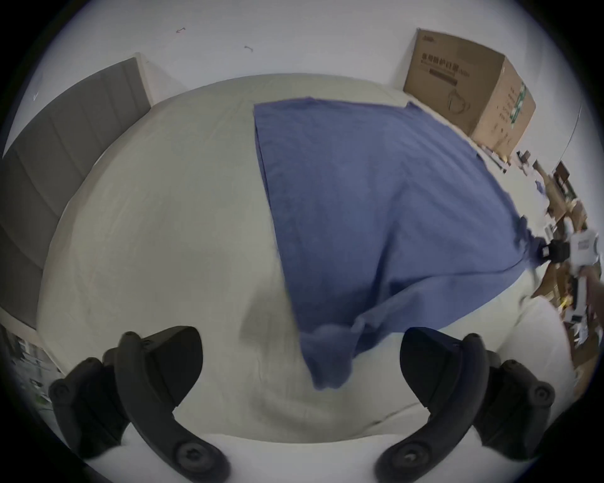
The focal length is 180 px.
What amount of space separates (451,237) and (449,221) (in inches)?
1.00

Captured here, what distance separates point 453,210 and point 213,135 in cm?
41.3

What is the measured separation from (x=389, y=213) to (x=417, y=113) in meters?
0.551

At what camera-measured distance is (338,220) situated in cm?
17.5

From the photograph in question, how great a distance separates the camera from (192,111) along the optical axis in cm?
35.5

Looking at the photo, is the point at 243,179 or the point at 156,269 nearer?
the point at 156,269

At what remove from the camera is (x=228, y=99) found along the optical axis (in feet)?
1.254

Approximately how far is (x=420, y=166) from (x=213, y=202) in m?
0.309

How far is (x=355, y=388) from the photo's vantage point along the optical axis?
0.106 meters

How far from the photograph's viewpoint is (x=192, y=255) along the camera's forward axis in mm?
148

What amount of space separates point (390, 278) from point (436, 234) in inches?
3.65

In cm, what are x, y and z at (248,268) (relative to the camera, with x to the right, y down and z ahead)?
(-4.6, 2.2, 14.7)

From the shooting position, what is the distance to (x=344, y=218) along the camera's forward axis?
0.177m

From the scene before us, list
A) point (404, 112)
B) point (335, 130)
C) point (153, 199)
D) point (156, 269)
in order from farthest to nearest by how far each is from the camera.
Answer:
1. point (404, 112)
2. point (335, 130)
3. point (153, 199)
4. point (156, 269)

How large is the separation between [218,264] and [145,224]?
0.412 feet

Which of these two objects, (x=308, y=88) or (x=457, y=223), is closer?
(x=457, y=223)

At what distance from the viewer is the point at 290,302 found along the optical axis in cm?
13.7

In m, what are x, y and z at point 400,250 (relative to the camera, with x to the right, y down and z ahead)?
(0.099, 0.008, 0.163)

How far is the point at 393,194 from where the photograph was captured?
0.647 ft

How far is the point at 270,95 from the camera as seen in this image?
38.1 cm

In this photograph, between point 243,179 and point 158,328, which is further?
point 243,179

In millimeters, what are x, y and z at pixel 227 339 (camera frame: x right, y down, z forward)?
(-58, 75, 118)

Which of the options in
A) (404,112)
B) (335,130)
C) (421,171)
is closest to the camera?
(421,171)
